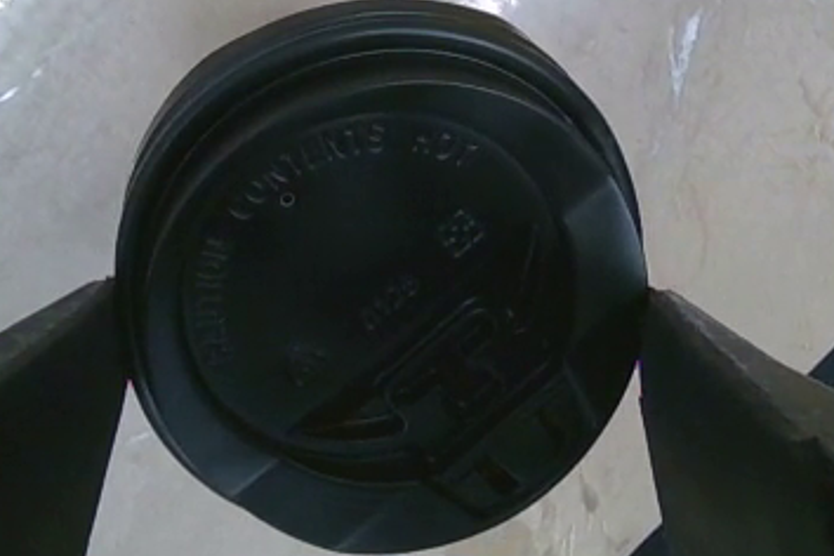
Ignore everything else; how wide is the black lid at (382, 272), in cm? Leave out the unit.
7.5
